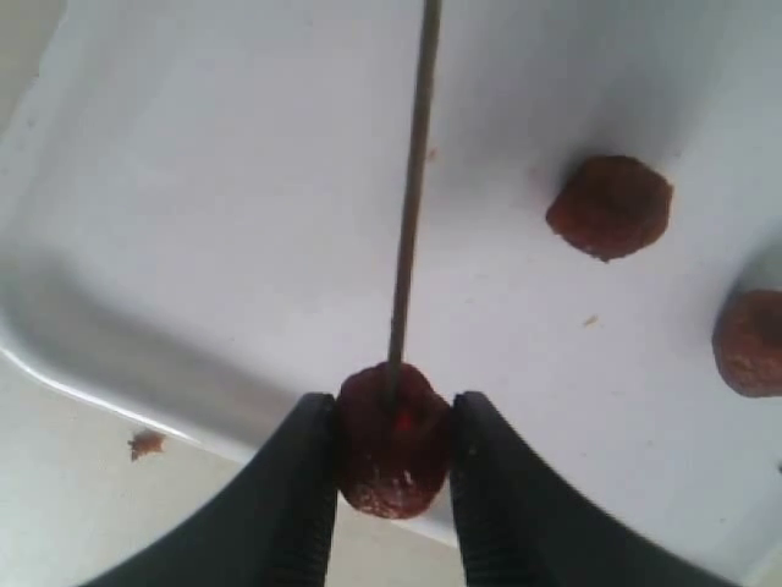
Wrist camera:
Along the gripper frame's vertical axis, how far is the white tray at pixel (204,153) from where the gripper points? up by 0.051 metres
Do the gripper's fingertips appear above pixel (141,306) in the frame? nope
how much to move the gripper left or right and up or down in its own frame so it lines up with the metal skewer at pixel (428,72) right by 0.007 metres, up by 0.068 metres
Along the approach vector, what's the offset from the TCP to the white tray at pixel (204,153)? 0.032 metres
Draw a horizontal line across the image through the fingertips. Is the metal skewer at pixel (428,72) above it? yep
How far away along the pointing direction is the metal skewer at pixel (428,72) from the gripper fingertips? 0.039 metres
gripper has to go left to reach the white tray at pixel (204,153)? yep
